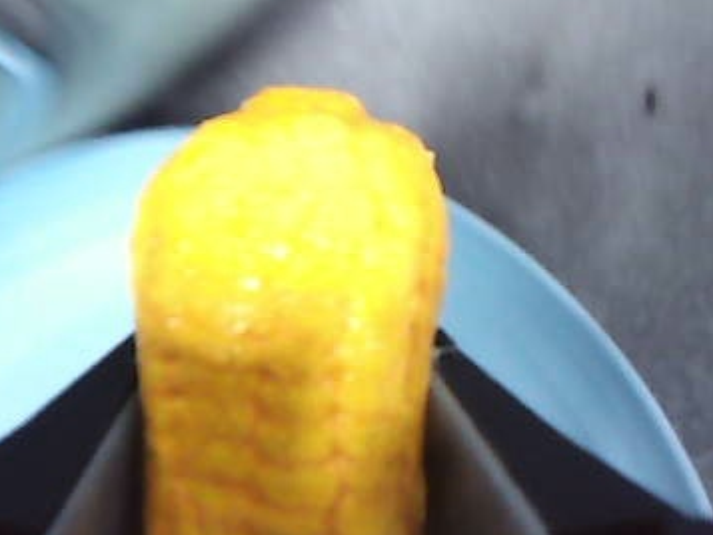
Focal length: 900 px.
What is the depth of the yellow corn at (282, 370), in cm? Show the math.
True span ≈ 3.2 cm
Endpoints: (140, 370), (430, 370)
Span in pixels = 430 − 140 = 290 px
Distance from the camera = focal length × true span / span in pixels = 900 × 3.2 / 290 = 9.9 cm
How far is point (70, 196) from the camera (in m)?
0.19
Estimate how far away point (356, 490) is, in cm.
9.0
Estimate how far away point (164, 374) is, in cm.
9.5
